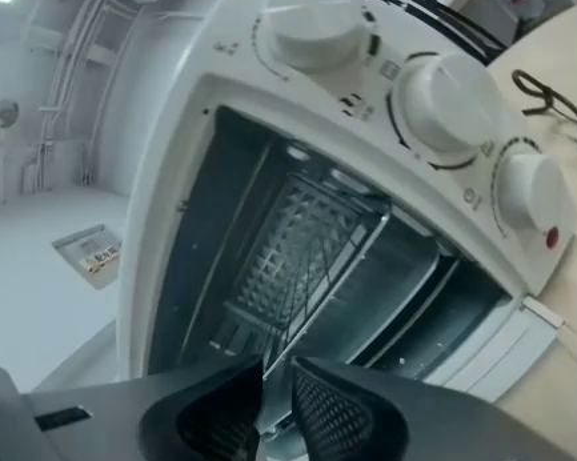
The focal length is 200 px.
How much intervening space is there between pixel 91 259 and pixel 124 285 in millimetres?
1449

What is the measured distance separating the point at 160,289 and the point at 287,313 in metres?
0.295

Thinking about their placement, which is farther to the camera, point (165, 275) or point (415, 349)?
point (415, 349)

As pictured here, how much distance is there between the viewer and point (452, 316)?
13.5 centimetres

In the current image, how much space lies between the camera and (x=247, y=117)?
95 mm

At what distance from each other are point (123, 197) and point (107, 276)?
113.4 cm

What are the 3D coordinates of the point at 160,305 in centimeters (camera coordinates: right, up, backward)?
(-10.1, -5.8, -13.4)

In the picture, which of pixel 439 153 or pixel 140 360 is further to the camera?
pixel 140 360

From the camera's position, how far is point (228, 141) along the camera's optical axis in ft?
0.373

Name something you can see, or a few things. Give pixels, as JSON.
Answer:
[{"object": "cord", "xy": [575, 119]}]

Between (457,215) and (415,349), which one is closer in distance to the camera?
(457,215)

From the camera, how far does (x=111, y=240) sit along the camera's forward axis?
1187 millimetres

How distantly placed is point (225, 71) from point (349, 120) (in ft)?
0.192

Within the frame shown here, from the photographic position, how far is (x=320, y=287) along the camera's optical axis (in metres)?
0.351

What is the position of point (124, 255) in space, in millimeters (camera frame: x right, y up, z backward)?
(-101, -13, -102)

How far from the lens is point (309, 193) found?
332 mm

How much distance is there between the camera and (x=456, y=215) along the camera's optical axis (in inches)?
3.16

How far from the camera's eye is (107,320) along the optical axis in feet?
2.257
